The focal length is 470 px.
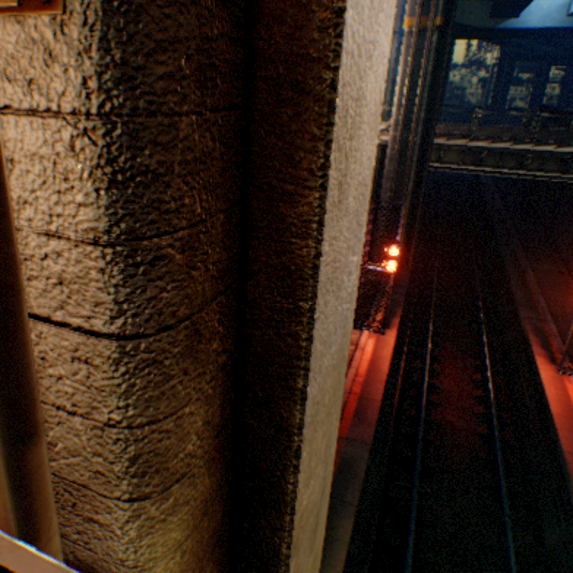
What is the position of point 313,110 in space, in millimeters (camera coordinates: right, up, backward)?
(103, 733, -1927)

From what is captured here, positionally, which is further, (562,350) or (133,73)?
(562,350)

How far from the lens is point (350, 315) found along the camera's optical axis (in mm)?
3665

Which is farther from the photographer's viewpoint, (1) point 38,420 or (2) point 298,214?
(2) point 298,214

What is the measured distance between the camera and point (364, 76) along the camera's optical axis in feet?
7.87

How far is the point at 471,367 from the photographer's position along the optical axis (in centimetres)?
1872

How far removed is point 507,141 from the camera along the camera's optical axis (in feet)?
75.1

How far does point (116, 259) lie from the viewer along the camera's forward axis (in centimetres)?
156

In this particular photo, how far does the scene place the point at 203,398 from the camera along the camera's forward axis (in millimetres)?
2157

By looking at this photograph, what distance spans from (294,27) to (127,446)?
1.83m

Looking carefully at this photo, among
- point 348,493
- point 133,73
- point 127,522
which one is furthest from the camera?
point 348,493

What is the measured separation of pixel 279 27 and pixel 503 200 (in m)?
42.3

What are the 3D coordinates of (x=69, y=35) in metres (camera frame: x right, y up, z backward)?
(-0.65, 0.74, -1.28)

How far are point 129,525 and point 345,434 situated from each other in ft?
37.0

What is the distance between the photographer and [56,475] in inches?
82.6

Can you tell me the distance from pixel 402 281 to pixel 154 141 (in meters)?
22.0

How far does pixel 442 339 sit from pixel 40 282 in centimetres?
2025

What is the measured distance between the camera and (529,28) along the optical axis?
39.8 metres

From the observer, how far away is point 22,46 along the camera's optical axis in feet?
4.38

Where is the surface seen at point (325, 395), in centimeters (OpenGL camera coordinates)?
(23, -70, -314)

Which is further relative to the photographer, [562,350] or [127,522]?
[562,350]

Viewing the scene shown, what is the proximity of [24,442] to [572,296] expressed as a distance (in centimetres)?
2504

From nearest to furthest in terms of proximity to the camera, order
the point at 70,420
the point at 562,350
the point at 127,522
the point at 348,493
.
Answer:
the point at 70,420
the point at 127,522
the point at 348,493
the point at 562,350
